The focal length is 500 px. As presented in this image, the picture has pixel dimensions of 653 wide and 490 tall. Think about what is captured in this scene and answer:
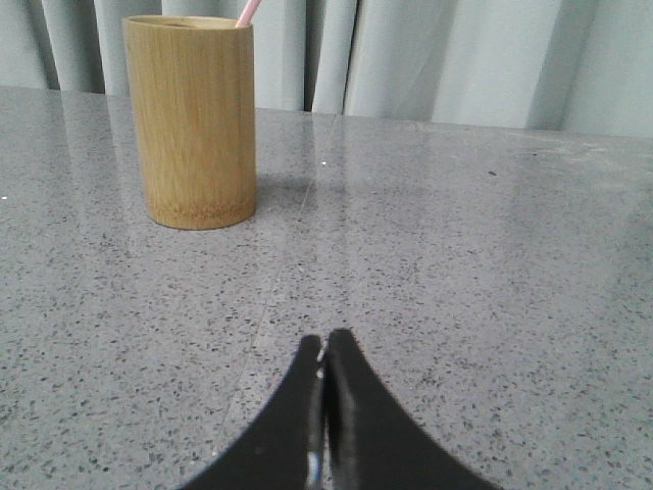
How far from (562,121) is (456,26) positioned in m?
0.193

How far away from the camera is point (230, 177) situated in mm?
334

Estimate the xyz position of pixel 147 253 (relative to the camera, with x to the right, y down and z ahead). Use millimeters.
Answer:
(-109, 13, 312)

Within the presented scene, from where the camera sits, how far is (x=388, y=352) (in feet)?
0.795

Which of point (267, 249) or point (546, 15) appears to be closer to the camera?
point (267, 249)

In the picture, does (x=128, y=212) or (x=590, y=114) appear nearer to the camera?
(x=128, y=212)

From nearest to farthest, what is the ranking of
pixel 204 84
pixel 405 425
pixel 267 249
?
1. pixel 405 425
2. pixel 204 84
3. pixel 267 249

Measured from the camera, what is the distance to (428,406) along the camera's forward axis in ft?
0.699

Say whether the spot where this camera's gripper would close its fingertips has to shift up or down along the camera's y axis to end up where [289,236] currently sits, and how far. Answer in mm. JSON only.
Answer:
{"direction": "up", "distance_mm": 30}

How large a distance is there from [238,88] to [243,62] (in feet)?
0.051

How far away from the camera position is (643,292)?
30.6 cm

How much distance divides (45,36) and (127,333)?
0.597 m

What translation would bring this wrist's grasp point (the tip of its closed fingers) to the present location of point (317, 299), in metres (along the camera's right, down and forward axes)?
(-0.006, 0.005, 0.162)

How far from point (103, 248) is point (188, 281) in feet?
0.222

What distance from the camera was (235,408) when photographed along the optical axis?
0.206 m

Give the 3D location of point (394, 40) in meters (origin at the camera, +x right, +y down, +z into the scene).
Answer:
(0.089, -0.239, 0.627)

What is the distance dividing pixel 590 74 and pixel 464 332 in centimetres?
52.7

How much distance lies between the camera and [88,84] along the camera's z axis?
0.703m

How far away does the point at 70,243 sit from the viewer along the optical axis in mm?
318

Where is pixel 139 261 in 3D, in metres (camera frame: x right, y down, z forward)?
(-0.110, 0.017, 0.303)

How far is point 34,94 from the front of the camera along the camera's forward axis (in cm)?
64.7

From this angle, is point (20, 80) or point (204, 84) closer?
point (204, 84)

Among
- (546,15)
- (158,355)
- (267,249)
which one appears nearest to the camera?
(158,355)

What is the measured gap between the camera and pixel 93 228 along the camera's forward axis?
338mm

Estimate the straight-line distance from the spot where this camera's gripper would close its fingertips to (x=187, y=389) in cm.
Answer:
12.0

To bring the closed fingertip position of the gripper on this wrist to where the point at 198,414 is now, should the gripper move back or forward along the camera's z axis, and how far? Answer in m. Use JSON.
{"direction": "forward", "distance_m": 0.086}

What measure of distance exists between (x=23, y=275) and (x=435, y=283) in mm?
235
